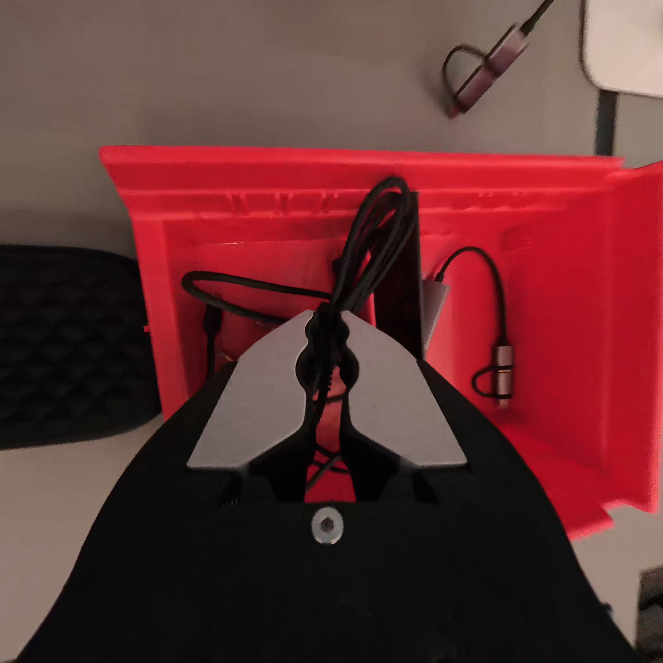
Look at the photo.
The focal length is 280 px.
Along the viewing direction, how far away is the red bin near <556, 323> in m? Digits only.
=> 0.218
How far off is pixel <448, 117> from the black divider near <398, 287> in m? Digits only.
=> 0.171
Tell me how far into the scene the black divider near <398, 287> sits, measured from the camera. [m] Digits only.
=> 0.172
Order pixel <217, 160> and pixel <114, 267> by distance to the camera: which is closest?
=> pixel <217, 160>
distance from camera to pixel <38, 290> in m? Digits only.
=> 0.168
